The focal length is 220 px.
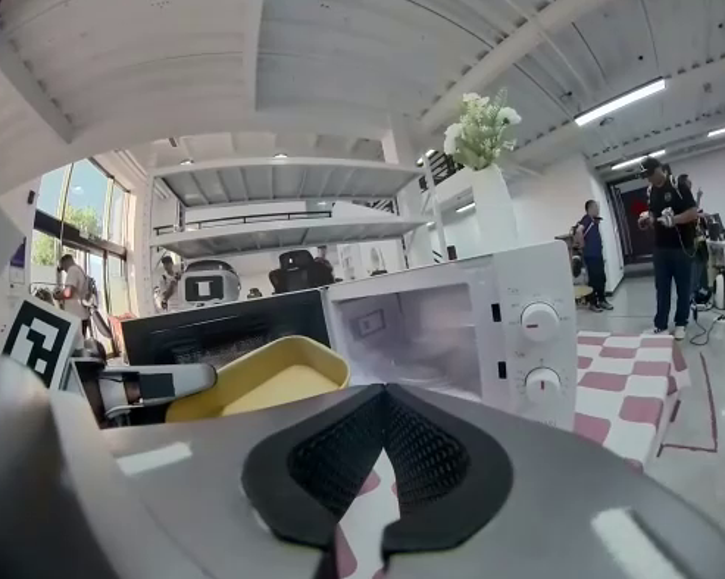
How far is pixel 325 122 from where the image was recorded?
6.082 feet

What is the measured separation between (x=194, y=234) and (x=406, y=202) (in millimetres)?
1724

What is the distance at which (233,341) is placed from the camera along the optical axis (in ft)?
1.139

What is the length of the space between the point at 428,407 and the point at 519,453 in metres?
0.039

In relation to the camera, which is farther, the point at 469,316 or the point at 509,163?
the point at 509,163

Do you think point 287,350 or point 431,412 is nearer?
point 431,412

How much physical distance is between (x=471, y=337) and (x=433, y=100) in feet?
8.651

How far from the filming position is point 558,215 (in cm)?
294.9

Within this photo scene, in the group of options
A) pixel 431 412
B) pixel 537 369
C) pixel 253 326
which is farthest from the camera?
pixel 253 326

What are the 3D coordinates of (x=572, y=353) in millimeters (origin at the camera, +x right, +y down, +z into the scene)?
(212, 69, 165)

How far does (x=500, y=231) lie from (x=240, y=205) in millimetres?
2003

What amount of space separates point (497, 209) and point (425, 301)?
32.1cm

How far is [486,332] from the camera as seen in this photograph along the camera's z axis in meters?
0.257

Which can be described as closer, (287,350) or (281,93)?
(287,350)

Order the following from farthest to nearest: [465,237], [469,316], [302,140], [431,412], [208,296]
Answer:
[465,237] → [302,140] → [208,296] → [469,316] → [431,412]

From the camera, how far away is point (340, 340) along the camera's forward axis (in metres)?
0.456

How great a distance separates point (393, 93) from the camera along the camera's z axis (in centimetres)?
178.9

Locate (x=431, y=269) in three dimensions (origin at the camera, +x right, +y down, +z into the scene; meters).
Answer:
(0.095, -0.027, 0.296)

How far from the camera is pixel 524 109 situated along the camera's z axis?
180.8cm

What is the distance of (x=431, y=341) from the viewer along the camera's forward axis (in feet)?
1.974

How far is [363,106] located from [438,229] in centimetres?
166.4

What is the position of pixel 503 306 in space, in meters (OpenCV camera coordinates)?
(0.154, 0.020, 0.214)

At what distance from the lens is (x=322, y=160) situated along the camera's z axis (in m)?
1.334
